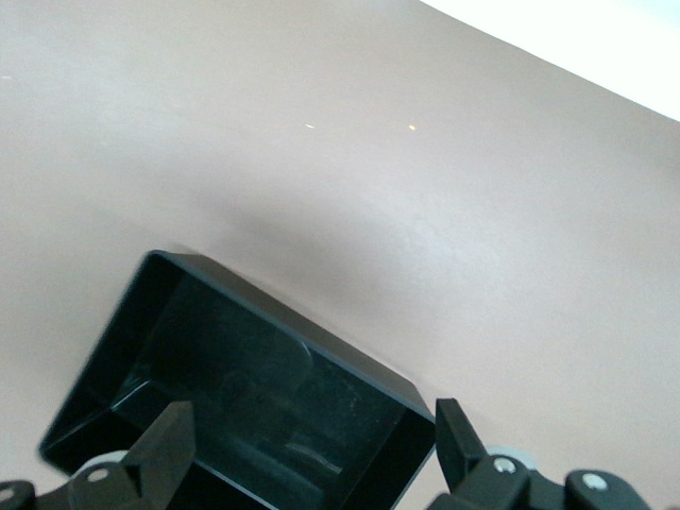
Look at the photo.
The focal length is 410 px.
- 3D dist the point at 440,304 to the point at 166,396: 34.2 centimetres
- the point at 506,28 camera depth: 44.7 centimetres
- direct distance the point at 264,226–the point at 506,28: 34.8 centimetres
- true distance the point at 46,124 to the point at 257,102: 25.6 centimetres
